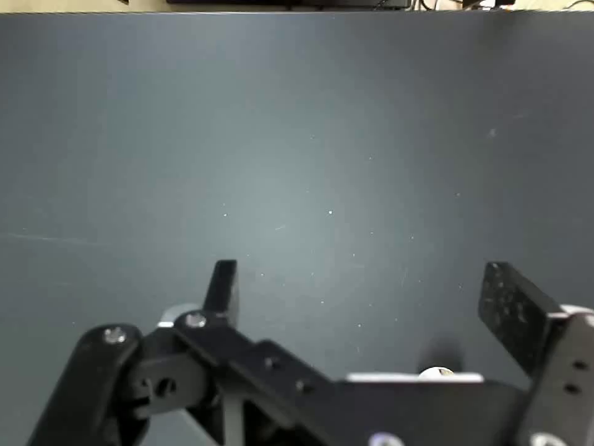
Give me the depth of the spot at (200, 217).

52.6 centimeters

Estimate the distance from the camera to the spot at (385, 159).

51.4 centimeters

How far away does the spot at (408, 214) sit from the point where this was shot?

53.4 centimeters

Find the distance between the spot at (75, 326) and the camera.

56.4 centimeters

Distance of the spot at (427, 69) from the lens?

48.8 centimeters

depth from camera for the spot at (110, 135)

49.4 centimeters

